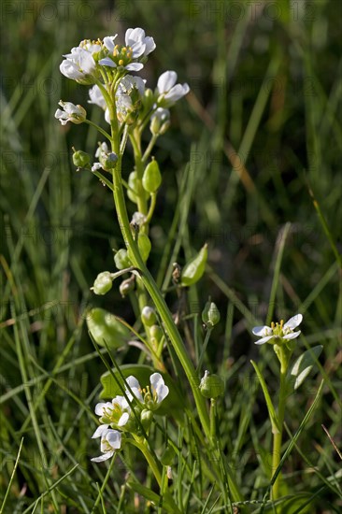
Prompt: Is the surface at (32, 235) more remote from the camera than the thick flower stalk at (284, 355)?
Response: yes

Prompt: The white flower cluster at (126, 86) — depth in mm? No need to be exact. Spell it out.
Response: two hundred seventy millimetres

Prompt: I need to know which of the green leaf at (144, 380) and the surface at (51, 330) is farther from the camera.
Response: the surface at (51, 330)

